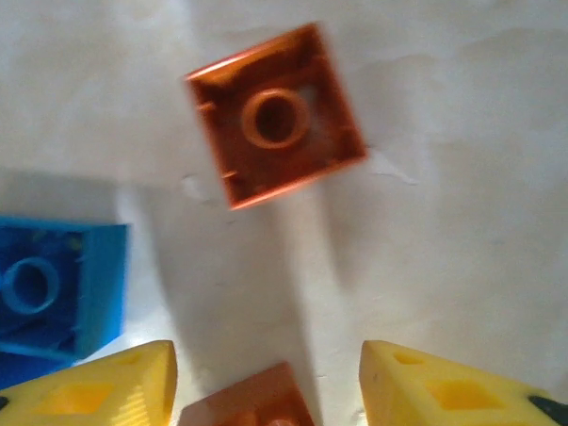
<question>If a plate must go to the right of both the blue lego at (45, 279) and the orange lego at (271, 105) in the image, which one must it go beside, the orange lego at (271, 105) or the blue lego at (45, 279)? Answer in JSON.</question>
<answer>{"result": "the orange lego"}</answer>
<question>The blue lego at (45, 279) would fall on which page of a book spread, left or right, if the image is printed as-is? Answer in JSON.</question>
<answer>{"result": "left"}</answer>
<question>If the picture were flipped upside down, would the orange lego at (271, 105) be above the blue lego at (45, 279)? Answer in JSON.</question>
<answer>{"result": "no"}</answer>
